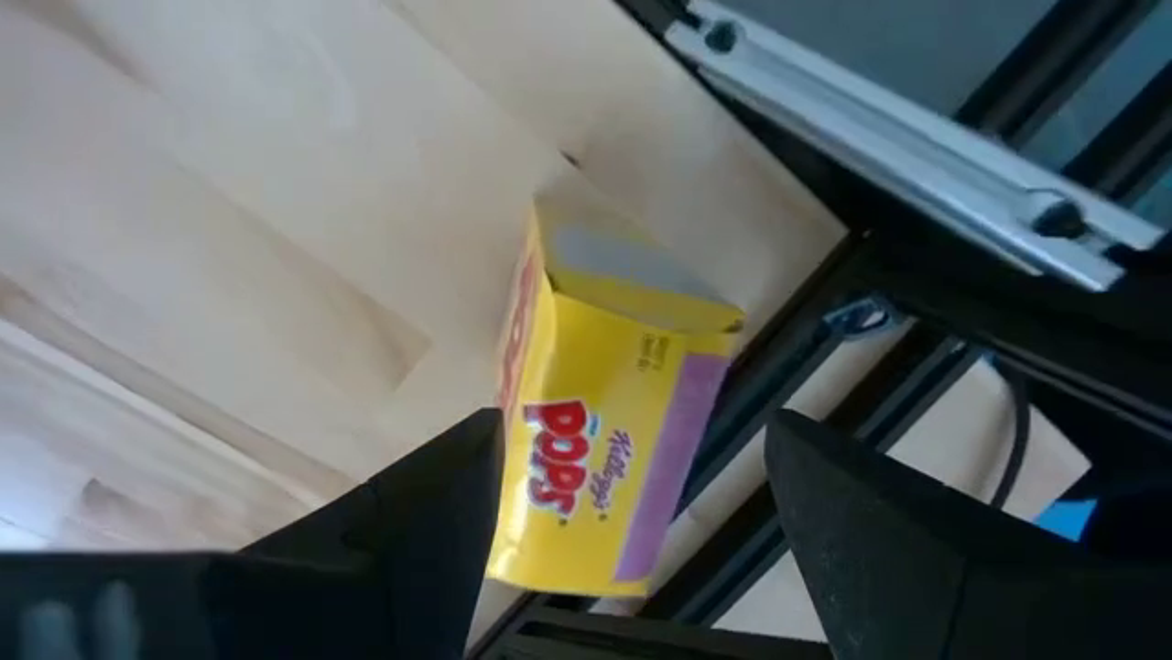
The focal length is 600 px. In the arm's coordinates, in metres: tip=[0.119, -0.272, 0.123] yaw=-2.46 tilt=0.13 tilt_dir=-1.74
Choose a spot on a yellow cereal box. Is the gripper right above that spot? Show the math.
Yellow cereal box: pixel (619, 336)
Going straight down, the gripper lands at: (635, 415)
Error right in the image ≈ -0.004 m
Error up in the image ≈ 0.017 m
Image right, in the arm's axes = (cos(yaw), sin(yaw)) = (cos(-2.46), sin(-2.46)) = (-0.777, -0.630)
Image up, in the arm's axes = (-sin(yaw), cos(yaw)) = (0.630, -0.777)
Move = error right * image right + error up * image up = -0.004 * (-0.777, -0.630) + 0.017 * (0.630, -0.777) = (0.014, -0.011) m
New position = tip + move = (0.119, -0.272) + (0.014, -0.011) = (0.133, -0.283) m
Distance to move = sqrt(0.014^2 + (-0.011)^2) = 0.018 m
Lined up (within 0.02 m)? 0.018 < 0.02, so yes
